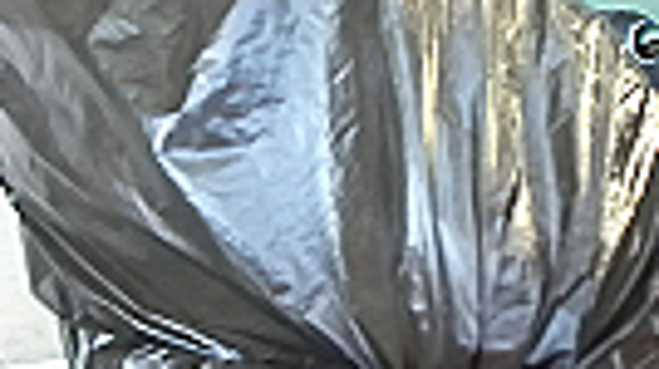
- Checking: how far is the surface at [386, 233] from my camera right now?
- 13cm from the camera.
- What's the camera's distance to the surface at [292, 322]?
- Estimated at 13cm.
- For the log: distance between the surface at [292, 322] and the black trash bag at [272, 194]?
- It's about 4cm.
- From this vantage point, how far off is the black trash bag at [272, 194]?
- The depth is 14cm.
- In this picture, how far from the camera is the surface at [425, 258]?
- The depth is 12cm.
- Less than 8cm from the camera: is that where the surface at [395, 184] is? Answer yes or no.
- No.
